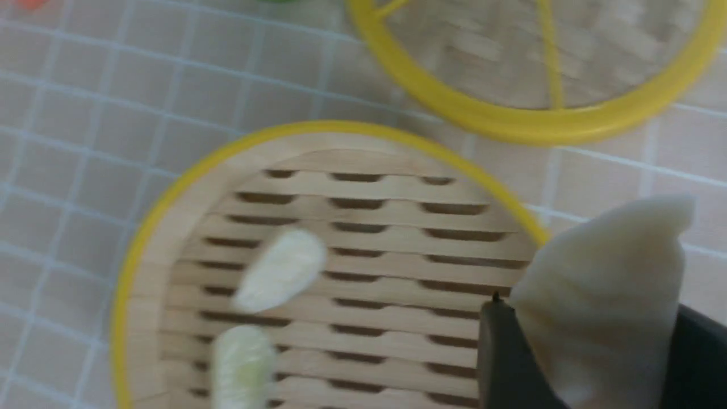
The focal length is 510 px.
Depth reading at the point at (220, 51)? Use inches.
13
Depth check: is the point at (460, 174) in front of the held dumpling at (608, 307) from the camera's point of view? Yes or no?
No
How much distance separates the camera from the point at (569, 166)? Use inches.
12
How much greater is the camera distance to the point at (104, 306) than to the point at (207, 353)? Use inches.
2
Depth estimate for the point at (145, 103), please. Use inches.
14
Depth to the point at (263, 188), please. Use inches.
11
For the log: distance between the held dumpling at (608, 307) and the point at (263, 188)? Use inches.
8
